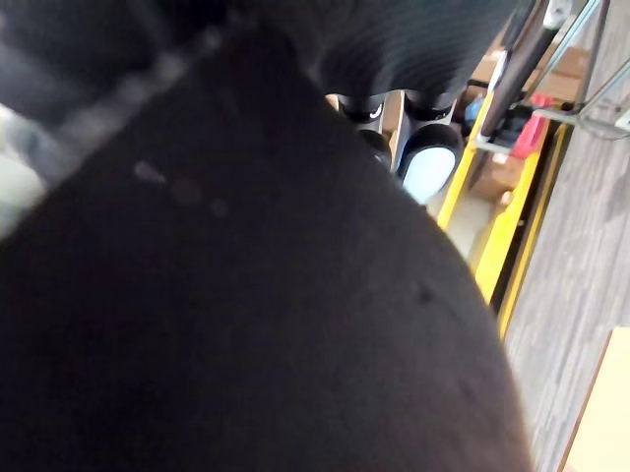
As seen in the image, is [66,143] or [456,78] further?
[456,78]

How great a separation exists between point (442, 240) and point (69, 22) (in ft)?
0.208

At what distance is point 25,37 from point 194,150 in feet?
0.078

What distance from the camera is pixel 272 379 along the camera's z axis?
1.19 inches

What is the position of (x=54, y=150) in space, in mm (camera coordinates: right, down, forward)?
(-32, -12, 39)

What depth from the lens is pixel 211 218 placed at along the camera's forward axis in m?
0.036

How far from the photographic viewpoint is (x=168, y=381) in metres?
0.029

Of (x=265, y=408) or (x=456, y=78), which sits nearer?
(x=265, y=408)

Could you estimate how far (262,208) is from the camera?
0.122 feet

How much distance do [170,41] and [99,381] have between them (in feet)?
0.125

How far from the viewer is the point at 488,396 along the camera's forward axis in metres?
0.039

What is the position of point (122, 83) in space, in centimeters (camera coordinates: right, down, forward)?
(-2.3, -2.0, 3.7)

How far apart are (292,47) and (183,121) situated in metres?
0.020

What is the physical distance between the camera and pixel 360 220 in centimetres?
4.1

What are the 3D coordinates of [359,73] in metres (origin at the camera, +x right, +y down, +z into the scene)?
(0.010, -0.033, 0.057)

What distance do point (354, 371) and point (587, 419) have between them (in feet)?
1.511

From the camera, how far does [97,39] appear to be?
34mm

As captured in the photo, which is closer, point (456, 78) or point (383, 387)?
point (383, 387)

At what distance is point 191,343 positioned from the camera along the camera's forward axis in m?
0.030

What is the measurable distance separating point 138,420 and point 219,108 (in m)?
0.037

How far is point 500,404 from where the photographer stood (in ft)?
0.132
